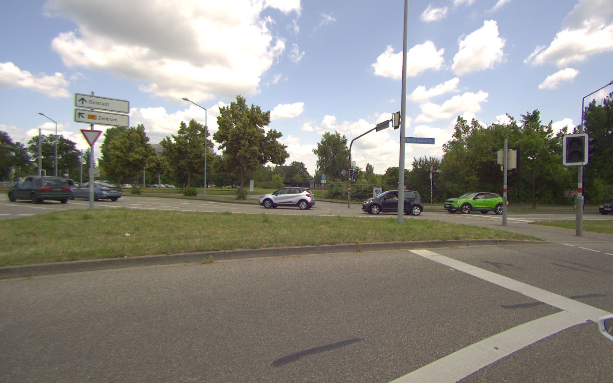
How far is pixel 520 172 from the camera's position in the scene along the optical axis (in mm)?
32558

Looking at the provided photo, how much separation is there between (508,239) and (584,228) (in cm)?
515

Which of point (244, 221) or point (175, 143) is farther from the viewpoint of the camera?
point (175, 143)

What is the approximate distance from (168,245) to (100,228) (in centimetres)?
258

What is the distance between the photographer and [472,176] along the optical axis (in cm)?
2945

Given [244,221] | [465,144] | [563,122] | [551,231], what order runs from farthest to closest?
[465,144]
[563,122]
[551,231]
[244,221]

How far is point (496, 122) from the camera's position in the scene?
3112 cm

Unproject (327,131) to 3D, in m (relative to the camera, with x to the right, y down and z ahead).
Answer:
(3.43, -11.00, 58.29)

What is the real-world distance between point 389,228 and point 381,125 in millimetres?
13162

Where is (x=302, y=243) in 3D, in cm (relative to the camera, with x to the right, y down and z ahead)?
(-14, 100, 669)

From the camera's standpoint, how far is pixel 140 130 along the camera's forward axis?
43.1 m

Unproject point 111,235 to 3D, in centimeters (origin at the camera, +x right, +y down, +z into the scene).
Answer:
(-415, 84, 661)

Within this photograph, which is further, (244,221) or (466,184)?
(466,184)

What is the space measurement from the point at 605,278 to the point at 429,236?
336 centimetres

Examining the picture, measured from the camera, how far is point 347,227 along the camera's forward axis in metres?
8.64

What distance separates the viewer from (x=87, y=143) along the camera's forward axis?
13548 mm

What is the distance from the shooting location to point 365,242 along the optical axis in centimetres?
735

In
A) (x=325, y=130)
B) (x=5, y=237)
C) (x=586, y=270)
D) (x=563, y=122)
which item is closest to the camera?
(x=586, y=270)

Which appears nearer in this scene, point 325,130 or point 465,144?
point 465,144

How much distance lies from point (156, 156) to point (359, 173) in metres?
35.2

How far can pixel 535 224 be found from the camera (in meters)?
12.3

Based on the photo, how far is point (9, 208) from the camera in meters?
14.0

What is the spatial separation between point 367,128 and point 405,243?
50.6ft
